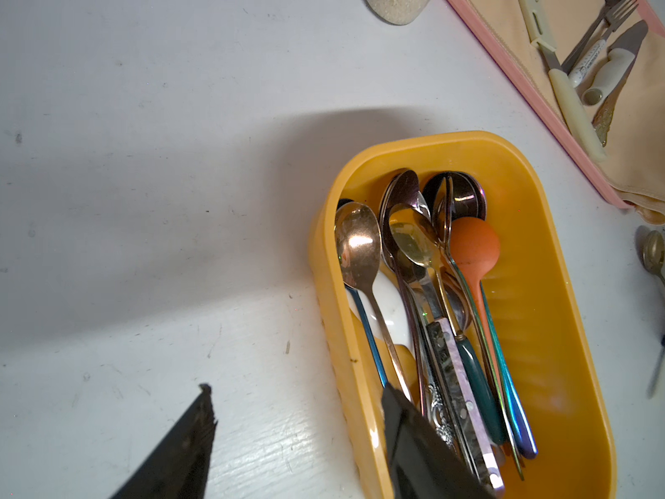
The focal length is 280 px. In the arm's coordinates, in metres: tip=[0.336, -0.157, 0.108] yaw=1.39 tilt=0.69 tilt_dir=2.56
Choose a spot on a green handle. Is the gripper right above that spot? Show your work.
Green handle: at (487, 408)
Where the gripper would land: (254, 349)
Error right in the picture ≈ 0.165 m
Error up in the picture ≈ -0.042 m
Picture right, in the arm's axes = (cos(yaw), sin(yaw)) = (cos(1.39), sin(1.39)) = (0.180, 0.984)
Picture up, in the arm's axes = (-sin(yaw), cos(yaw)) = (-0.984, 0.180)
Move = error right · picture right + error up · picture up = 0.165 · (0.180, 0.984) + (-0.042) · (-0.984, 0.180) = (0.071, 0.155) m
Target = tip + move = (0.336, -0.157) + (0.071, 0.155) = (0.407, -0.002) m
Length of the move = √(0.071² + 0.155²) = 0.170 m
Lined up (within 0.02 m)? 0.170 ≥ 0.02, so no
